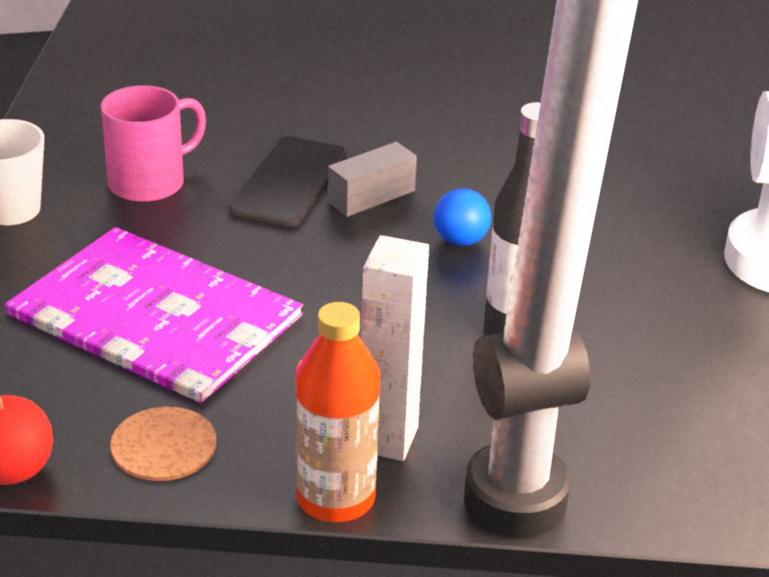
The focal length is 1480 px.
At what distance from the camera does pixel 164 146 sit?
1498 mm

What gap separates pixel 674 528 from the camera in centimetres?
116.8

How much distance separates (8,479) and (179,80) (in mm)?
701

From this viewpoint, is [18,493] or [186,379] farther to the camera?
[186,379]

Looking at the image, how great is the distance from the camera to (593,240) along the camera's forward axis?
1.494 m

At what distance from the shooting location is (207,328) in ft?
4.389

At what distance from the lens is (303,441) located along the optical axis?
112.9 cm

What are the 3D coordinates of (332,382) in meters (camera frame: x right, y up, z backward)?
(-0.038, -0.069, -1.086)

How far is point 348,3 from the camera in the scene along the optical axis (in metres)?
1.918

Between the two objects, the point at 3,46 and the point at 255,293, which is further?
the point at 3,46

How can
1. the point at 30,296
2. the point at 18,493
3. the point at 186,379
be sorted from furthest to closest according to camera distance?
1. the point at 30,296
2. the point at 186,379
3. the point at 18,493

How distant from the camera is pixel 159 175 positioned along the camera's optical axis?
1513mm

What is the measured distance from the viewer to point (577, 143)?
93.8 centimetres

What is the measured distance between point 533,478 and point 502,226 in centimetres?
24.3

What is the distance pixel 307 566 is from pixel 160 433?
3.941 ft

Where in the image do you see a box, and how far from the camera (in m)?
[396,336], 1.147 m

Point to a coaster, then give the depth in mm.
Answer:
(163, 443), 1223 mm

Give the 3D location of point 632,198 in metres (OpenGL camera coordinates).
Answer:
(0.261, 0.095, -1.560)

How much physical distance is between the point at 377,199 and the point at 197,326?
0.916 feet
